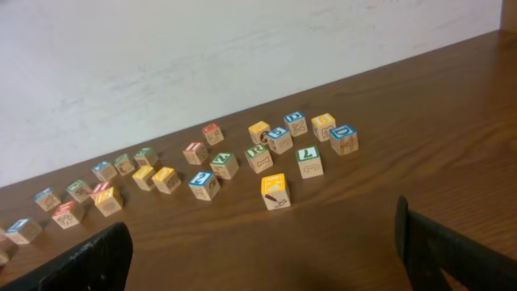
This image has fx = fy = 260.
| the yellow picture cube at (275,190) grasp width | 3.3 centimetres. |
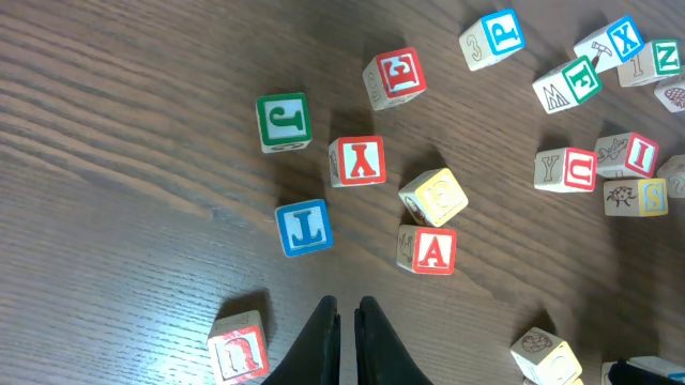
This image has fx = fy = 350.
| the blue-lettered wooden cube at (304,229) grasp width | 3.0 centimetres. |
